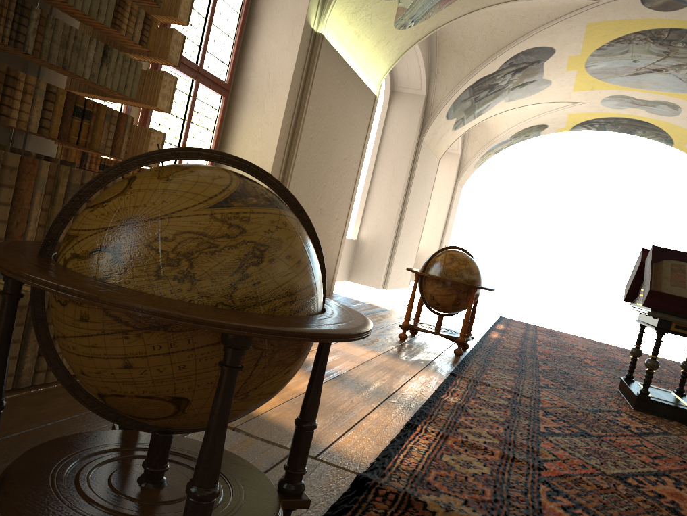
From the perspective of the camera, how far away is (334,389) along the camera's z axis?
4.89 meters

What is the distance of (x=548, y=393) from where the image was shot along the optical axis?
6737mm

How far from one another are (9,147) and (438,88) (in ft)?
43.7

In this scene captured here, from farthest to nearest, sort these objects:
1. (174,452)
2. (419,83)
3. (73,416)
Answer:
1. (419,83)
2. (73,416)
3. (174,452)

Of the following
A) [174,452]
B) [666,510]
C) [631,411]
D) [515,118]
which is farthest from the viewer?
[515,118]

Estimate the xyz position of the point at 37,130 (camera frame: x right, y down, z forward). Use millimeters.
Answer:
(-1755, -732, 3452)

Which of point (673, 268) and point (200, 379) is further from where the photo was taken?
point (673, 268)

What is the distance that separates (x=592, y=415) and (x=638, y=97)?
52.1ft

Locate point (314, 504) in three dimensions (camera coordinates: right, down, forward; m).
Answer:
(-0.14, 1.15, 2.78)

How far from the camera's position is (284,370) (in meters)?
1.91

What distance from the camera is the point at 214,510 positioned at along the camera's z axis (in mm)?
2057

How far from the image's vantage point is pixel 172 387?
1725 millimetres

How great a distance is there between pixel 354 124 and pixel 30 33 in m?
7.91

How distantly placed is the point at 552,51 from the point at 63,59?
14.3 metres

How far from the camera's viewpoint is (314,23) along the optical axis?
861 cm

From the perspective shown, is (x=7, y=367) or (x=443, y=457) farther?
(x=443, y=457)

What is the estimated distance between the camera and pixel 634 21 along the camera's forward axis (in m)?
13.7

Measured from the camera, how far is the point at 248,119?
337 inches

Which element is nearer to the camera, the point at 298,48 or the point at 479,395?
the point at 479,395

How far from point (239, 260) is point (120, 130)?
9.06 feet

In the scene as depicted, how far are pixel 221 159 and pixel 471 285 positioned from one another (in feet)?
20.4

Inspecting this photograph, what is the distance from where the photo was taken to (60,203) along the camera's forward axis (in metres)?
3.71

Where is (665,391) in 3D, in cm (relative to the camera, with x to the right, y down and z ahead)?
(422, 175, 782)
